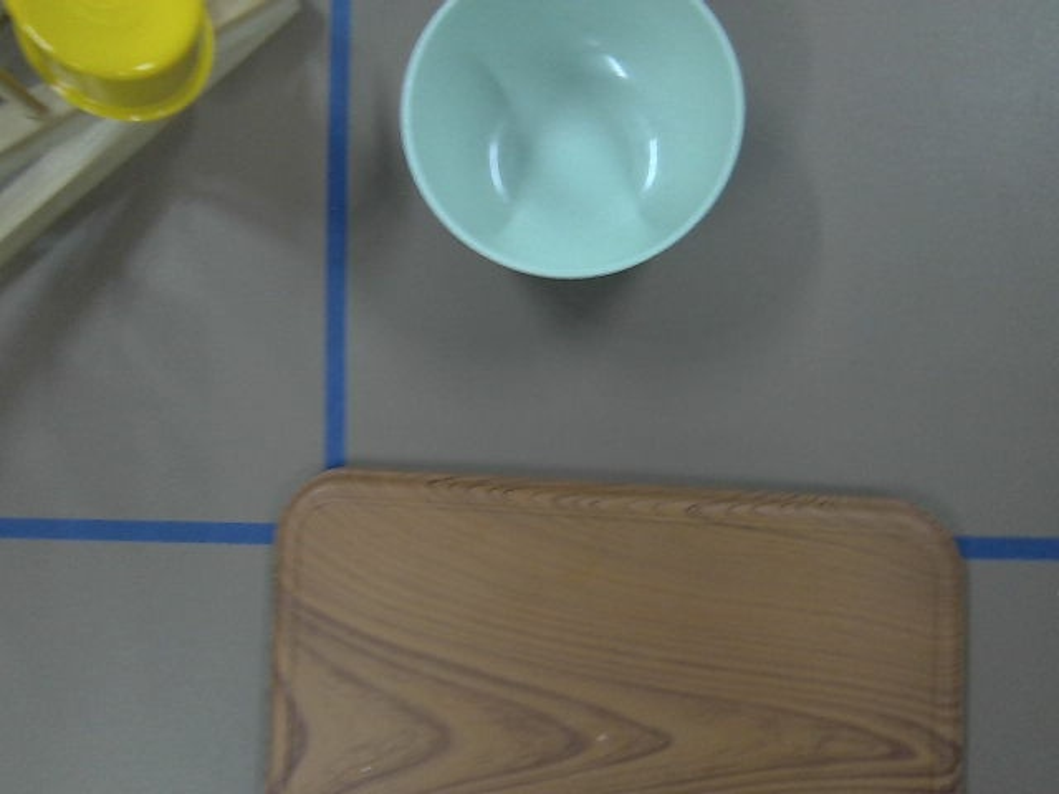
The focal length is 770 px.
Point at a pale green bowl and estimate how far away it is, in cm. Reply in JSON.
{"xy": [571, 128], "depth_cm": 35.5}
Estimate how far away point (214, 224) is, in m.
0.376
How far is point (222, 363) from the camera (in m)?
0.370
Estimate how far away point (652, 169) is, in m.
0.348
